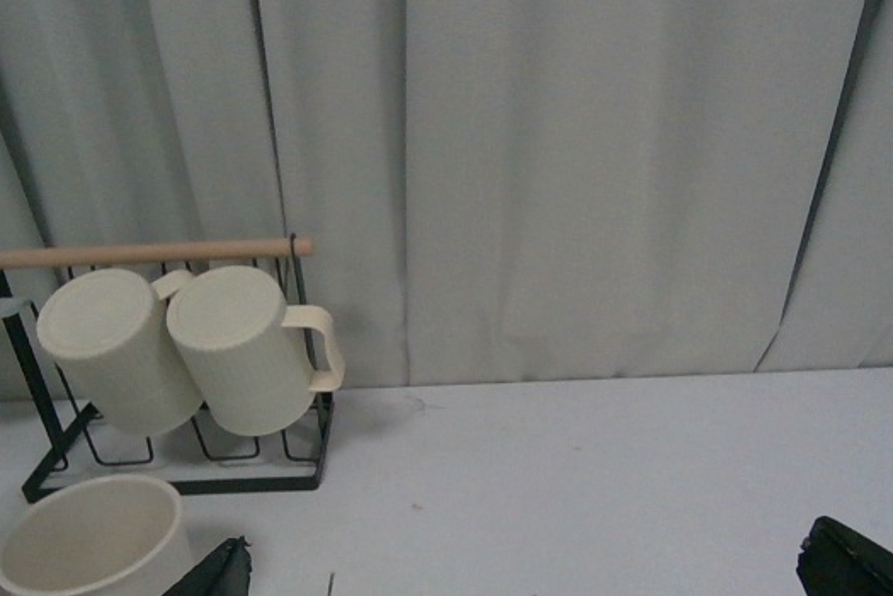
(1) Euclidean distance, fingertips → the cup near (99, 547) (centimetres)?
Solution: 38.4cm
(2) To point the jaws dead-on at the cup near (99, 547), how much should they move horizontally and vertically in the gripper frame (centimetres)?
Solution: left by 21.8cm, then down by 21.8cm
